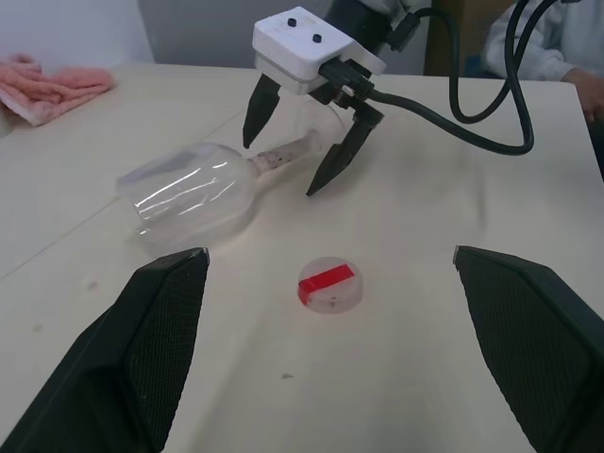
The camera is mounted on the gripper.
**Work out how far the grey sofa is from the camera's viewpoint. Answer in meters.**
not visible

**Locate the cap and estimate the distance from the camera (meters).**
(330,286), 0.219m

